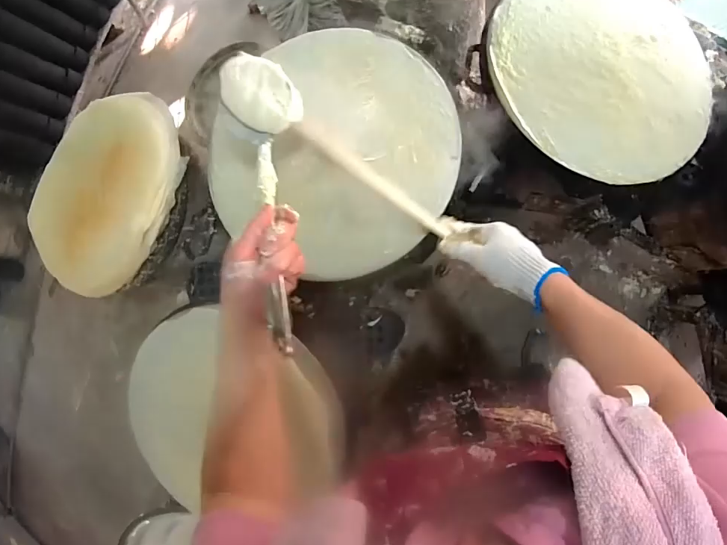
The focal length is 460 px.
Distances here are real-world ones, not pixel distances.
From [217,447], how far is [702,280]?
3.781ft

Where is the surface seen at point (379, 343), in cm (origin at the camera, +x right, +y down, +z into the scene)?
(3.1, 13.8, 88.7)

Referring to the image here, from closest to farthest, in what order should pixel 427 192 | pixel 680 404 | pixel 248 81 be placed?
pixel 680 404 → pixel 248 81 → pixel 427 192

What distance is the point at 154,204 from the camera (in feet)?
2.307

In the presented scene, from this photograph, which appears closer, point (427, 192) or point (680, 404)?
point (680, 404)

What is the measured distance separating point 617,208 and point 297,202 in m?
0.828

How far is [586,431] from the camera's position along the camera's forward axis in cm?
28.3

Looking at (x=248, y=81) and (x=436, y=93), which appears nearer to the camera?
(x=248, y=81)

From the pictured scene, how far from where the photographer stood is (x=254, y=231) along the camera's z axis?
42.5 centimetres

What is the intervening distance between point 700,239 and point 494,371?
78.4 cm

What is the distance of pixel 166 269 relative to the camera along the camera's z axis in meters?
0.858

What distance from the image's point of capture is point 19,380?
1742 mm

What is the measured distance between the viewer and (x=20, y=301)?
1.785 metres

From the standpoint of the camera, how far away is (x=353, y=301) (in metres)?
0.903

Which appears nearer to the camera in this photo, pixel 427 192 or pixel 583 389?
pixel 583 389

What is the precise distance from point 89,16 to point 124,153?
110.9 cm

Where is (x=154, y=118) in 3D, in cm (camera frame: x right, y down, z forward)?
(-37.9, -27.1, 73.5)

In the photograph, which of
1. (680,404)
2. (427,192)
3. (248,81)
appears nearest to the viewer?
(680,404)

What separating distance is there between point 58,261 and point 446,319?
109.7 centimetres

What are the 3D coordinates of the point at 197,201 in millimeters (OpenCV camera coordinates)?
(-329, -136, 860)

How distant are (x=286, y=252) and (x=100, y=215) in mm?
539

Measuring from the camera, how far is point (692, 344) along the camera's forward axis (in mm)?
1202

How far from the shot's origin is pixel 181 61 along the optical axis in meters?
1.682
